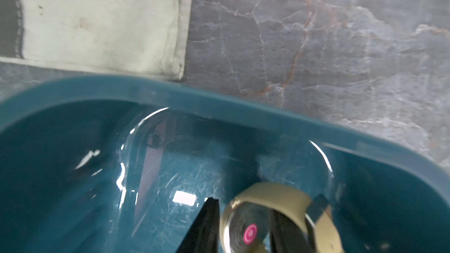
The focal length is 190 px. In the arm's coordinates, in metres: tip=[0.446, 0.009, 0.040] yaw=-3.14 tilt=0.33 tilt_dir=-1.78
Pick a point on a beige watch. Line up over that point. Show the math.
Beige watch: at (275, 193)
Spot straight below the gripper: (241, 205)
Offset right in the image ≈ 0.017 m
Offset up in the image ≈ 0.008 m
Image right, in the arm's axes = (cos(yaw), sin(yaw)) = (cos(-3.14), sin(-3.14)) = (-1.000, -0.002)
Image up, in the arm's axes = (-sin(yaw), cos(yaw)) = (0.002, -1.000)
Move = offset right × image right + offset up × image up = 0.017 × (-1.000, -0.002) + 0.008 × (0.002, -1.000) = (-0.017, -0.008) m
Target = tip + move = (0.446, 0.009) + (-0.017, -0.008) = (0.429, 0.001) m
Distance to move = √((-0.017)² + (-0.008)²) = 0.019 m
Lined up before the move (within 0.02 m)? 0.019 < 0.02, so yes
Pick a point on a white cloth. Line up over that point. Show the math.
White cloth: at (100, 6)
Spot straight below the gripper: (241, 205)
Offset right in the image ≈ -0.072 m
Offset up in the image ≈ 0.096 m
Image right, in the arm's axes = (cos(yaw), sin(yaw)) = (cos(-3.14), sin(-3.14)) = (-1.000, -0.002)
Image up, in the arm's axes = (-sin(yaw), cos(yaw)) = (0.002, -1.000)
Move = offset right × image right + offset up × image up = -0.072 × (-1.000, -0.002) + 0.096 × (0.002, -1.000) = (0.072, -0.096) m
Target = tip + move = (0.446, 0.009) + (0.072, -0.096) = (0.518, -0.087) m
Distance to move = √(0.072² + (-0.096)²) = 0.120 m
Lined up before the move (within 0.02 m)? 0.120 ≥ 0.02, so no
